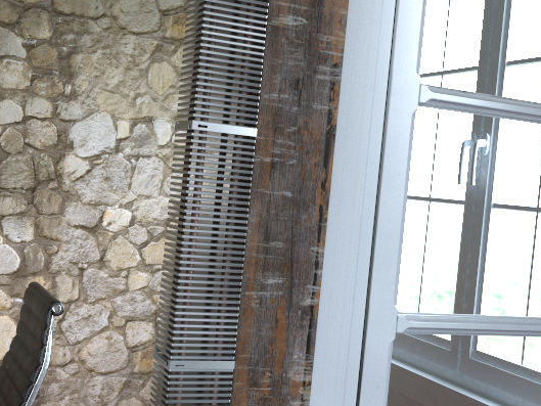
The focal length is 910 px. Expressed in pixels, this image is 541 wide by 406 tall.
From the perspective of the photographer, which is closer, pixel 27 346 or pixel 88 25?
pixel 27 346

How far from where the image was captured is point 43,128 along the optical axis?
433 centimetres

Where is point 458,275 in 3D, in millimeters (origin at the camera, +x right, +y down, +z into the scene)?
(366, 141, 1740)

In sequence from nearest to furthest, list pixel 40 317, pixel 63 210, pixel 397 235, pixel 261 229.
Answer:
1. pixel 261 229
2. pixel 397 235
3. pixel 40 317
4. pixel 63 210

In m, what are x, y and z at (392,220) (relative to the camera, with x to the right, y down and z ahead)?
(0.23, 0.03, 1.66)

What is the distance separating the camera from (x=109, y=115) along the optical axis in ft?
14.5

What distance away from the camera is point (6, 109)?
426 centimetres

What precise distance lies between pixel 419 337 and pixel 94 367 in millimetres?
3037

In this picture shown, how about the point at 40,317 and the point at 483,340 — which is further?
the point at 40,317

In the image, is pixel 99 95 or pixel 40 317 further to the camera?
pixel 99 95

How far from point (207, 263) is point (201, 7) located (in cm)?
42

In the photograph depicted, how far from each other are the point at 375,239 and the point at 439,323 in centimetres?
22

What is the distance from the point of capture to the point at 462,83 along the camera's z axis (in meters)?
1.72

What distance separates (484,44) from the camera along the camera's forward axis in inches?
68.3

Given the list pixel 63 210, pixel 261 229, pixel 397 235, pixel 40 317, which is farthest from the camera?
pixel 63 210

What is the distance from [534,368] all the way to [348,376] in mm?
432

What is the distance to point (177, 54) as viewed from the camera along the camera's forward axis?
14.9 ft

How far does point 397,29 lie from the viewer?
1647 millimetres

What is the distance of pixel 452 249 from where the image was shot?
1.73 meters

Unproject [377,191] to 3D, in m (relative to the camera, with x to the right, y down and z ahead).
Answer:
(0.20, -0.02, 1.65)

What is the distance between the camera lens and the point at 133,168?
14.7 feet

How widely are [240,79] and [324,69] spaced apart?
0.16 metres

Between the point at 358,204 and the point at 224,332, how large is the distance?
0.34 meters
